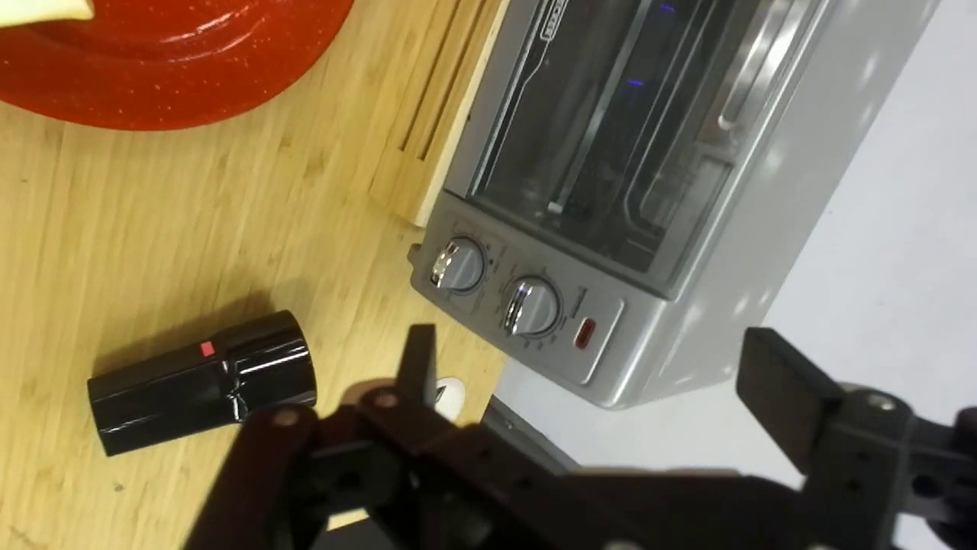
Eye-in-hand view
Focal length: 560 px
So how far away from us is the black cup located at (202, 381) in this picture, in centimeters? approximately 37.7 cm
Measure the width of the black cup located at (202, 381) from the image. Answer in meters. approximately 0.059 m
